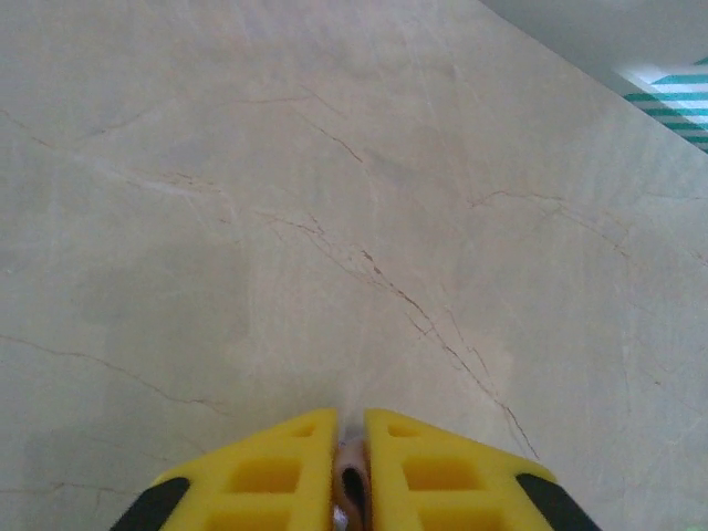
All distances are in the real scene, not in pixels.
| Euclidean pixel [498, 235]–pixel [488, 485] | 72 mm. |
| pixel [523, 215] ↔ pixel [441, 99] distance | 39 mm. |
| pixel [498, 235] depth value | 117 mm. |
| range pixel [539, 110] to pixel [451, 378] | 81 mm. |
| pixel [523, 215] distance from lens | 120 mm. |
| pixel [441, 99] depth value | 113 mm. |
| camera-to-pixel [451, 378] distance | 109 mm. |
